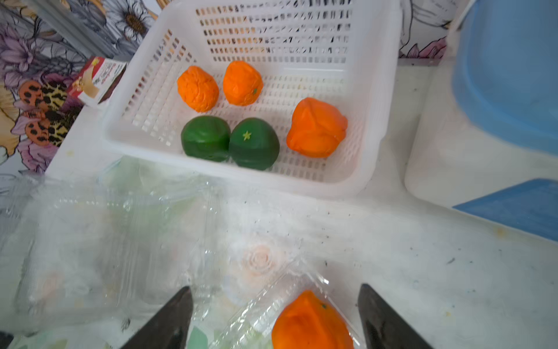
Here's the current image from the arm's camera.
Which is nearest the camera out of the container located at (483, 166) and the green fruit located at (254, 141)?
That would be the container.

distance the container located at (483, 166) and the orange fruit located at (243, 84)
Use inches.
roughly 11.5 inches

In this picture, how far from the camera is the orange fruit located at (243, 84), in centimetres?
It's 30.8 centimetres away.

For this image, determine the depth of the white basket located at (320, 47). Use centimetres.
Roughly 31.6 centimetres from the viewpoint.

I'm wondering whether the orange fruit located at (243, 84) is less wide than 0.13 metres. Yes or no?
yes

